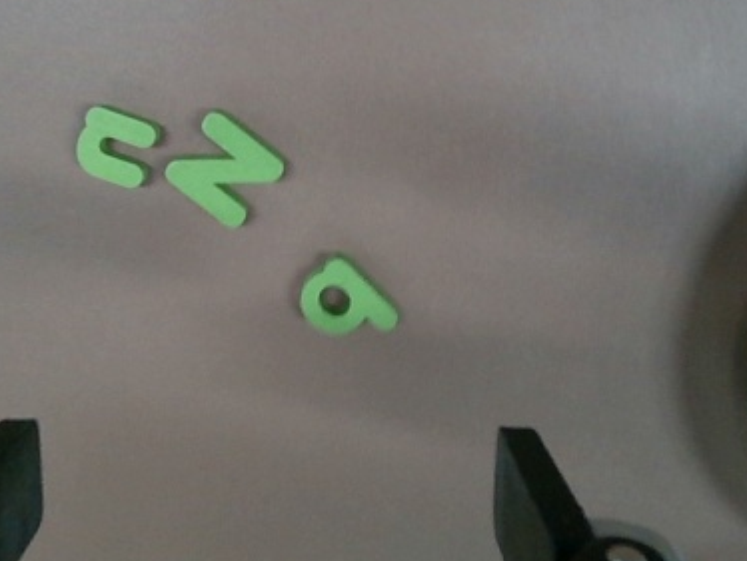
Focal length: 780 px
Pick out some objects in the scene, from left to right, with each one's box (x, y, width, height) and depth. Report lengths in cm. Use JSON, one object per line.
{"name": "green foam letter", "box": [76, 106, 86, 82], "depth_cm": 25.8}
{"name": "green foam letter", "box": [166, 112, 118, 116], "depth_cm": 26.1}
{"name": "green foam letter", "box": [300, 256, 99, 79], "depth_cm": 27.7}

